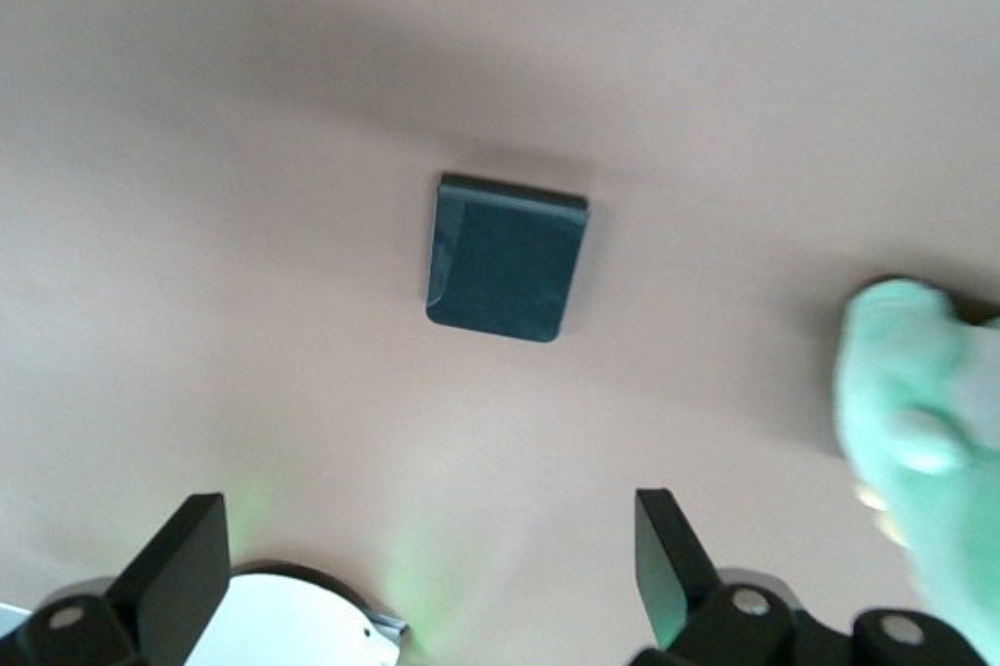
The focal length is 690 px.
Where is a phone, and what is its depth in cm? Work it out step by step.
Position in the image: (508, 258)
Edge pixels: (430, 246), (574, 272)
Size in the image = sqrt((574 - 430)**2 + (272 - 246)**2) = 146 px
True size ~ 7.0 cm
Depth = focal length * true size / size in the image = 690 * 7.0 / 146 = 33.1 cm
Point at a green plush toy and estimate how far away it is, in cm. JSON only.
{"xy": [956, 425], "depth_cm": 25.6}
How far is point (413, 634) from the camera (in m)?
0.59
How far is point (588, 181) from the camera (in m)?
0.32
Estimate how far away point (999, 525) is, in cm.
22.6
